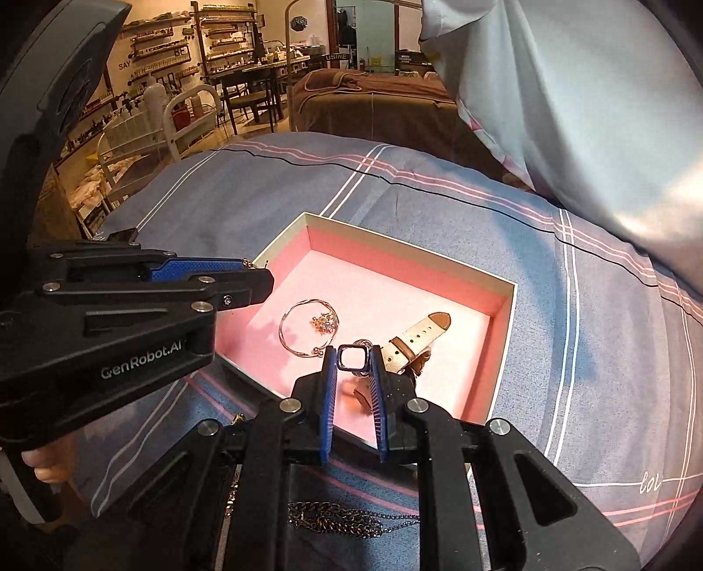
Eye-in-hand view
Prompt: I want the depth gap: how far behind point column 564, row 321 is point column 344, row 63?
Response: 3.245 m.

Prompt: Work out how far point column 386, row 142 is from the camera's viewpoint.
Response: 0.978 m.

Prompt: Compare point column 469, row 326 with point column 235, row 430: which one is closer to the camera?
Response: Point column 235, row 430.

